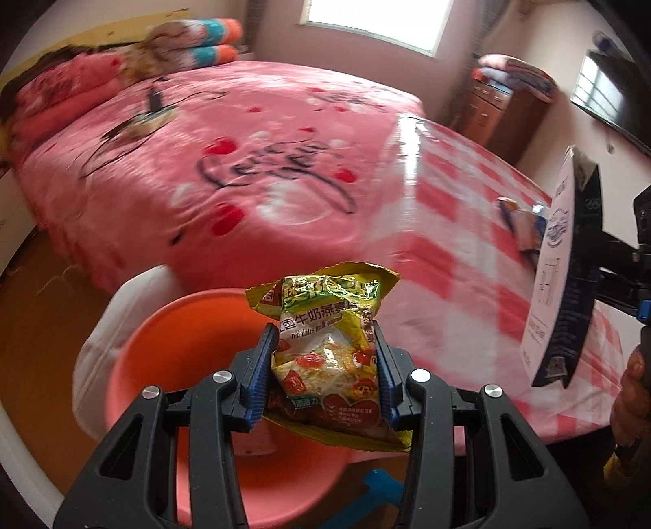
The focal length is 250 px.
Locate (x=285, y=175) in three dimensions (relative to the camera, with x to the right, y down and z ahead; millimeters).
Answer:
(-62, -153, 402)

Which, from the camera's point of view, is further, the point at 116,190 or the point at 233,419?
the point at 116,190

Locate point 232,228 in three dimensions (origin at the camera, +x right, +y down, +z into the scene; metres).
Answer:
(-0.115, -0.047, 0.305)

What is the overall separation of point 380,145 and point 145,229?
1.774 ft

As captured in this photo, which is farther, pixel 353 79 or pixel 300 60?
pixel 300 60

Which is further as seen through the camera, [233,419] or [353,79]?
[353,79]

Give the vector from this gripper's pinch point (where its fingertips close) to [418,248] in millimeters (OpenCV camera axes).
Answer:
(84, -49, 75)

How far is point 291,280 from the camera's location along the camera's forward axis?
0.12 metres

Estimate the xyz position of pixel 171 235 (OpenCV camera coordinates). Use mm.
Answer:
(-215, -44, 311)

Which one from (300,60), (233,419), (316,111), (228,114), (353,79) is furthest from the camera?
(300,60)

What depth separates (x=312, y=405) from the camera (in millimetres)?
84

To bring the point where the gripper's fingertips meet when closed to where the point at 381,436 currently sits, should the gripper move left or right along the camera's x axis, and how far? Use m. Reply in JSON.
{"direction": "right", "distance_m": 0.024}

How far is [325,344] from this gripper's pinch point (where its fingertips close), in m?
0.04

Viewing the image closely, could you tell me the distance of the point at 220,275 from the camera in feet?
1.01

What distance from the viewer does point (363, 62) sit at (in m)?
1.93

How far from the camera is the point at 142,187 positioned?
336mm

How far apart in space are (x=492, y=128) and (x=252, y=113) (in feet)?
5.14

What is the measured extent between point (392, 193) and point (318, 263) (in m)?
0.12

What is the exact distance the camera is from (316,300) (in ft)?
0.36

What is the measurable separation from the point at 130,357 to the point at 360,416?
199 millimetres

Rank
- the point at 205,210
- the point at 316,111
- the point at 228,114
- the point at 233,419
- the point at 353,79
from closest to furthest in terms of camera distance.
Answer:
the point at 233,419
the point at 205,210
the point at 228,114
the point at 316,111
the point at 353,79

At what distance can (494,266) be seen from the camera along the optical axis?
0.22 metres

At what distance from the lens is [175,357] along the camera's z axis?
0.679ft

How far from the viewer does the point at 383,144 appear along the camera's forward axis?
565 mm

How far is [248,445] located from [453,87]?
2.96 meters

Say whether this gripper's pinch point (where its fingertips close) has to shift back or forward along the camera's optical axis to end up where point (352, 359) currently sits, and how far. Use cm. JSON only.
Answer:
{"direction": "back", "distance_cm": 4.0}

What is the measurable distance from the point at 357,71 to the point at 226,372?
2.86 m
